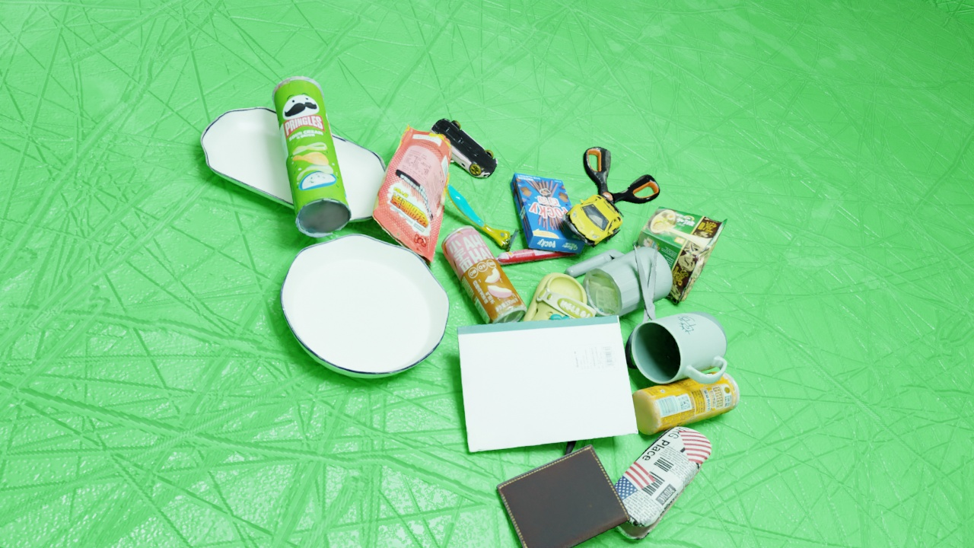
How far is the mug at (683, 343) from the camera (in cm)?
91.8
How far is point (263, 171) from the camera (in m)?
0.962
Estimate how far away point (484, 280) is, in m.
0.914
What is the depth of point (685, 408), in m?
0.888
